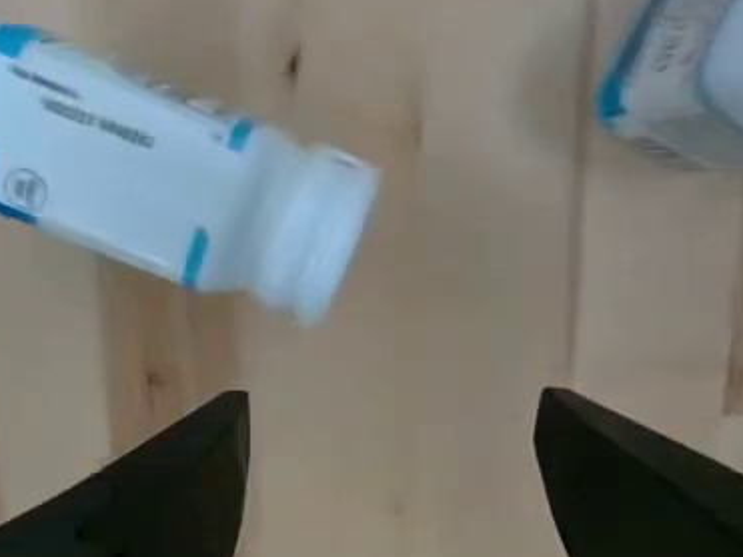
From the camera's viewpoint, should the white cap at pixel (323,215) be moved left or right to close the sideways gap to the white bottle at pixel (167,183)?
Left

Is the left half of the image free of the white bottle at pixel (167,183)?
No

